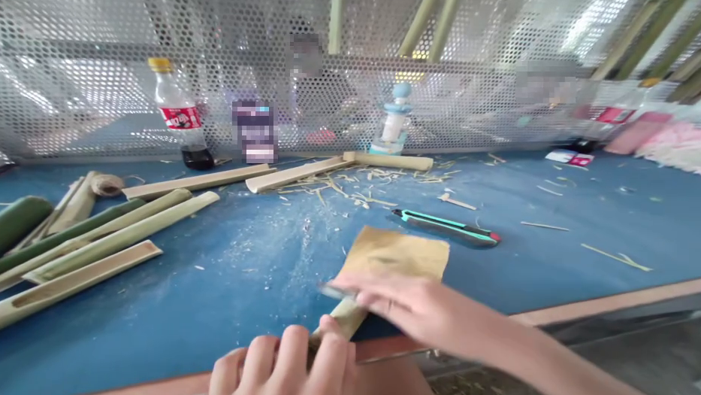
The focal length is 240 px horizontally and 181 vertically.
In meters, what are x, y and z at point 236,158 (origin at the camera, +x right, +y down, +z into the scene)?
(-0.257, -0.116, 0.527)

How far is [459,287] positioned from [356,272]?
0.424ft

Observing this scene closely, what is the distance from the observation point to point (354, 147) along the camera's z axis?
25.91 inches

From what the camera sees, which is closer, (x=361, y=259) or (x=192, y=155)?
(x=361, y=259)

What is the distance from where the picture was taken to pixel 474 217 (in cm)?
43.5

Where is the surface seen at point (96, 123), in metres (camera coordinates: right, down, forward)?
(-0.859, -0.337, 0.755)

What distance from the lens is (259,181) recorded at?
45.1 centimetres

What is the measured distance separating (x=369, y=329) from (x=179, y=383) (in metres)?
0.168

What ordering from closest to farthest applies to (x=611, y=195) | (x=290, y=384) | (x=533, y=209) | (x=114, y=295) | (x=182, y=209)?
(x=290, y=384)
(x=114, y=295)
(x=182, y=209)
(x=533, y=209)
(x=611, y=195)

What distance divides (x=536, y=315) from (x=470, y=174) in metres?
0.437

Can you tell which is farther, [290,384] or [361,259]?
[361,259]

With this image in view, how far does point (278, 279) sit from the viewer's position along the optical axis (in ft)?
0.839

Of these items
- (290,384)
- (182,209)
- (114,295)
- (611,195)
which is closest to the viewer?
(290,384)

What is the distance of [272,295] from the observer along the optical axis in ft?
0.764

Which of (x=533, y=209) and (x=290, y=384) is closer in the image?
(x=290, y=384)

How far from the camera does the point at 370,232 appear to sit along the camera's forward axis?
0.313 m

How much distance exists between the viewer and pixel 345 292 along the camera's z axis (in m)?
0.206

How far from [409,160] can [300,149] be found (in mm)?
269

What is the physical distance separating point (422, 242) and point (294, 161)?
0.419m

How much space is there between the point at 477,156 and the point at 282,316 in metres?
0.756

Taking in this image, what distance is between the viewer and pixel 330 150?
2.128ft

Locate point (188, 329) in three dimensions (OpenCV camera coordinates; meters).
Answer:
(-0.151, 0.163, 0.184)

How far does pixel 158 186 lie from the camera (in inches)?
15.06
